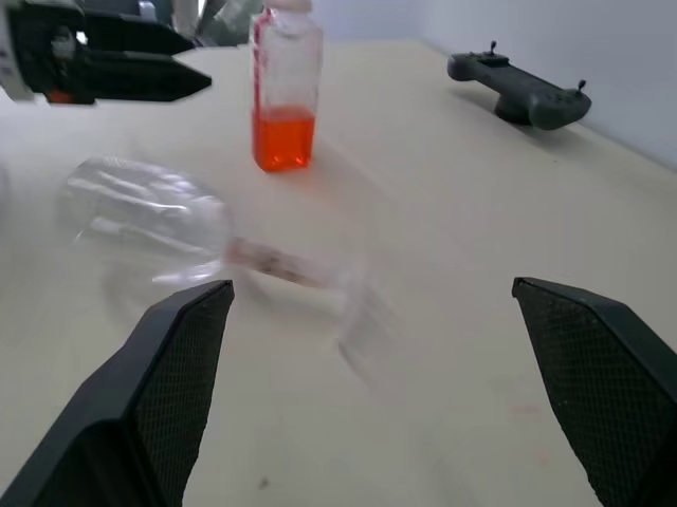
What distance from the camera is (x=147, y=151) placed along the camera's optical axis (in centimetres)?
39.5

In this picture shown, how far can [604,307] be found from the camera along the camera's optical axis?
7.4 centimetres

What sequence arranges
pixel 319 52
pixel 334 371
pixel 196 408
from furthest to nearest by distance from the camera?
pixel 319 52 → pixel 334 371 → pixel 196 408

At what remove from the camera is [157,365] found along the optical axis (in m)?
0.06

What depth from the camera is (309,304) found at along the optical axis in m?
0.28

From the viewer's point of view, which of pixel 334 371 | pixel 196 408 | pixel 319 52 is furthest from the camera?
pixel 319 52

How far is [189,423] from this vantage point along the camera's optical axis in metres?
0.07

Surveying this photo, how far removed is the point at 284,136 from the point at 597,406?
358 millimetres

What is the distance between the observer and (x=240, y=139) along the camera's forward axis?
1.455 feet

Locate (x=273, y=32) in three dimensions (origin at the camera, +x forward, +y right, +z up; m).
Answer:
(0.331, -0.048, 0.180)

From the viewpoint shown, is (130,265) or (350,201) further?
(350,201)

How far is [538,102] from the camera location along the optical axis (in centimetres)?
50.1

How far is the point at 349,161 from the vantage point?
0.44 metres

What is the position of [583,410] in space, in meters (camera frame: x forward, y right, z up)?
(0.075, 0.046, -0.029)

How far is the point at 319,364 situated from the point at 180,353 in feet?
0.59

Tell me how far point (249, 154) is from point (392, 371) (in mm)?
275

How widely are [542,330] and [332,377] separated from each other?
0.538 feet

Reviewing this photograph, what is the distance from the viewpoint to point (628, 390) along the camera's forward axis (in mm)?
65

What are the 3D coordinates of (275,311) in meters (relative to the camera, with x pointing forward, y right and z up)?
(0.269, -0.037, -0.036)

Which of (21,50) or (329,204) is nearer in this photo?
(21,50)

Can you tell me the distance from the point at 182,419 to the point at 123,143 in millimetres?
399

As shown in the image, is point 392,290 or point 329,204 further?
point 329,204

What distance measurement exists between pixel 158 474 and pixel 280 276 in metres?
0.23
